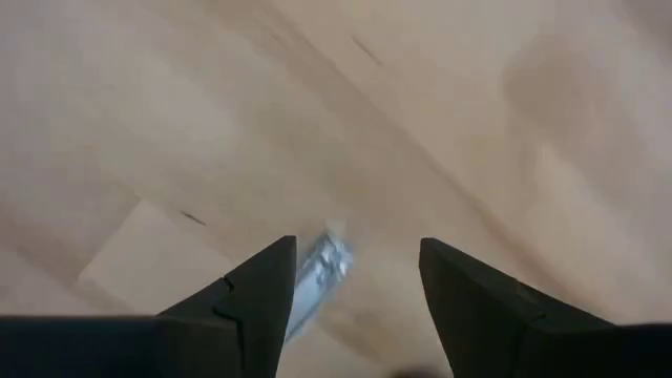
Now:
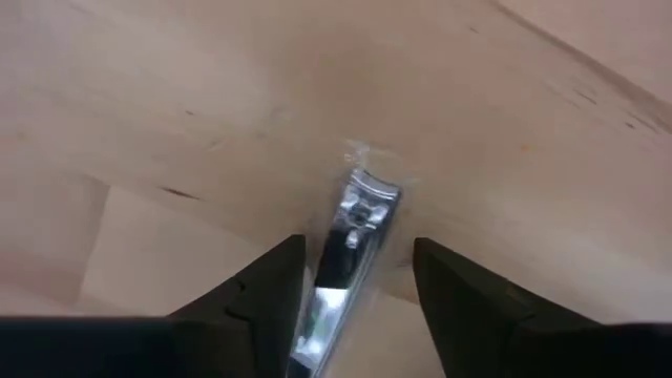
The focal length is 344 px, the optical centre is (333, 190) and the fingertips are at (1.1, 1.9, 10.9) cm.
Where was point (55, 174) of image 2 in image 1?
[102, 181]
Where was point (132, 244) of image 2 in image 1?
[139, 246]
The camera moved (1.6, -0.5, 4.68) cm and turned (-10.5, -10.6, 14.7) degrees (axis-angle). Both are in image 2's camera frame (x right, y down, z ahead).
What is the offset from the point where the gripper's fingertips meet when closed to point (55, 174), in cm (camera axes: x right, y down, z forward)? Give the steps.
Match in image 1: (102, 181)
Lens distortion: small
Without the rotation = (102, 181) rotated by (10.5, 10.6, -14.7) degrees = (180, 168)
Parallax in x = 180 - 55 = 125 px
Pixels from centre = 180 - 333 = -153 px
Depth = (focal length × move right - pixels from centre × move ahead) / parallax = (344 × 1.6 - (-153) × 4.68) / 125 = (550.4 - (-716.04)) / 125 = 1266.44 / 125 = 10.1 cm
Right of the camera ≈ -8.3 cm
Down from the camera ≈ -0.5 cm
Offset = (right, down, depth) - fingertips = (-8.3, -0.5, 10.1) - (1.1, 1.9, 10.9) = (-9.4, -2.4, -0.8) cm
If I closed now, would that point be between the fingertips? no
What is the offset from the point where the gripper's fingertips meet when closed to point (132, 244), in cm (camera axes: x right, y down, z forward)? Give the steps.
Match in image 1: (139, 246)
Lens distortion: small
Without the rotation = (139, 246) rotated by (10.5, 10.6, -14.7) degrees = (229, 216)
Parallax in x = 229 - 132 = 97 px
Pixels from centre = 229 - 333 = -104 px
Depth = (focal length × move right - pixels from centre × move ahead) / parallax = (344 × 1.6 - (-104) × 4.68) / 97 = (550.4 - (-486.72)) / 97 = 1037.12 / 97 = 10.7 cm
Right of the camera = (x - centre x) × depth / focal length = (132 - 333) × 10.7 / 344 = -6.3 cm
Down from the camera = (y - centre y) × depth / focal length = (244 - 190) × 10.7 / 344 = 1.7 cm
Offset = (right, down, depth) - fingertips = (-6.3, 1.7, 10.7) - (1.1, 1.9, 10.9) = (-7.4, -0.2, -0.2) cm
If I closed now, would that point be between the fingertips? no
